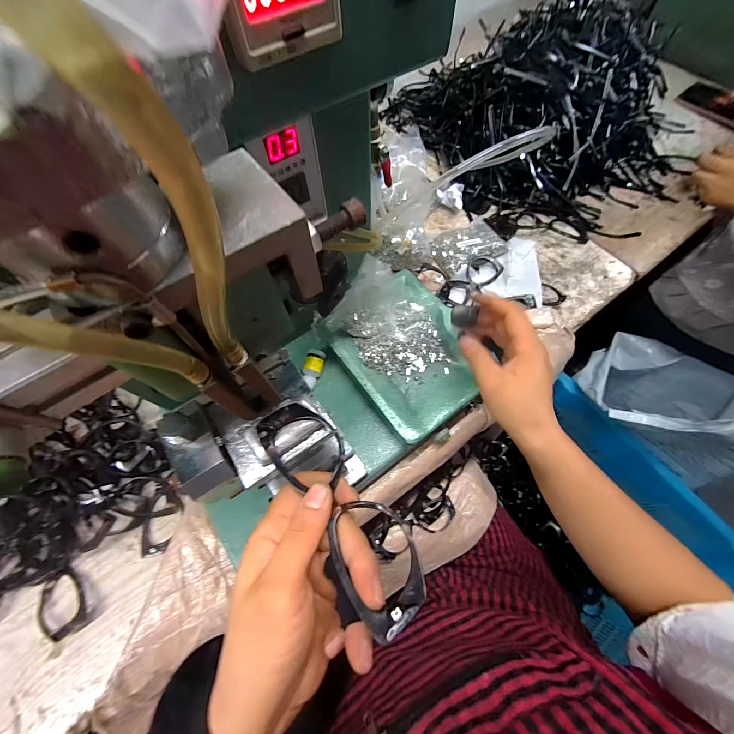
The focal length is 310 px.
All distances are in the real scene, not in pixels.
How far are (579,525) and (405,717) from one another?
0.693 feet

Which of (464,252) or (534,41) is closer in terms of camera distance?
(464,252)

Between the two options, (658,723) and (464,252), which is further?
(464,252)

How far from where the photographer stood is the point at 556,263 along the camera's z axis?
568 mm

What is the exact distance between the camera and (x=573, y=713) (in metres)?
0.182

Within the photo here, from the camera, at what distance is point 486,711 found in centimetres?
19.9

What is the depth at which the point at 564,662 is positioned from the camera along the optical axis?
219mm

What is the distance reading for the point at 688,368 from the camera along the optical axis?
110.4 centimetres

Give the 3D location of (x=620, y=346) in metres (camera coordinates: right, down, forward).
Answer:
(0.922, -0.076, 1.145)

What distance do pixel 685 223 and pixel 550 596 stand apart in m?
0.823

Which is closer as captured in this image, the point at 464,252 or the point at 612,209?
the point at 464,252

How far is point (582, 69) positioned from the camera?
58.7 centimetres

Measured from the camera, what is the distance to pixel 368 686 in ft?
0.905

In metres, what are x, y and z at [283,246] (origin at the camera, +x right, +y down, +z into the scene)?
(-0.034, -0.049, 0.127)

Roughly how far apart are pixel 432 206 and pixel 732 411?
1.326 m

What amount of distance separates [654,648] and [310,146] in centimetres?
46.9

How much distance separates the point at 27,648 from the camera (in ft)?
1.069

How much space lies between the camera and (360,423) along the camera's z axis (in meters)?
0.378

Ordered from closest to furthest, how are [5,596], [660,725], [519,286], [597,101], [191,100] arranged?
[191,100] < [660,725] < [5,596] < [519,286] < [597,101]

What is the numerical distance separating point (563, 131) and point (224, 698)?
2.866 feet

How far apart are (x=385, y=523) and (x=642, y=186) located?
36.83 inches

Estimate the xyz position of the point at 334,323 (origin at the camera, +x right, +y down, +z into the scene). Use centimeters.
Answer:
(-4.1, -5.5, 40.2)

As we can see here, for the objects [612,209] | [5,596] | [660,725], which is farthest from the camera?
[612,209]
